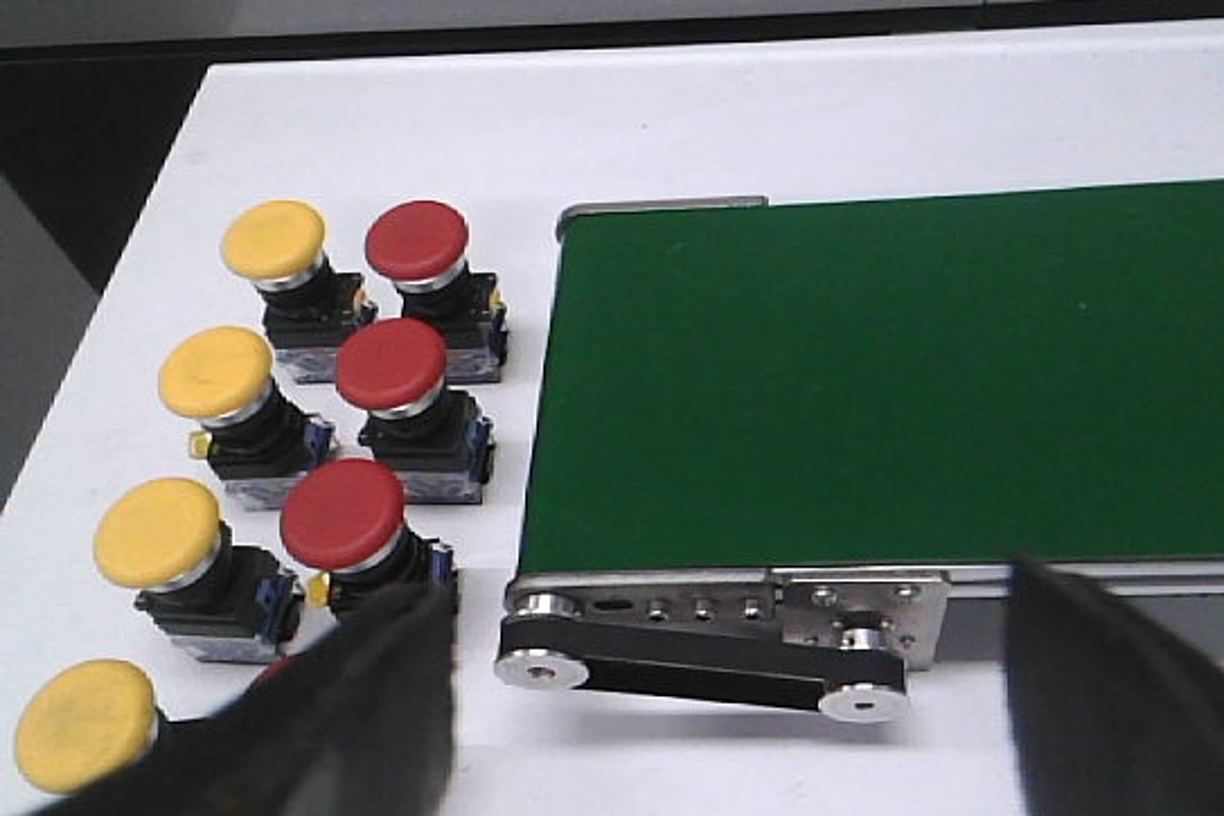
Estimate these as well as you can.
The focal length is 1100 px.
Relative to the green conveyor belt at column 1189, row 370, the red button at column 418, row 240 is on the left in the image.
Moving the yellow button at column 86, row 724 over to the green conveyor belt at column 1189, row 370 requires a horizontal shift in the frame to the right.
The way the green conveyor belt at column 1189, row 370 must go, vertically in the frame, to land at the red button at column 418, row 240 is up.
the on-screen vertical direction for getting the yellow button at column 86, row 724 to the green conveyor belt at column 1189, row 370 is up
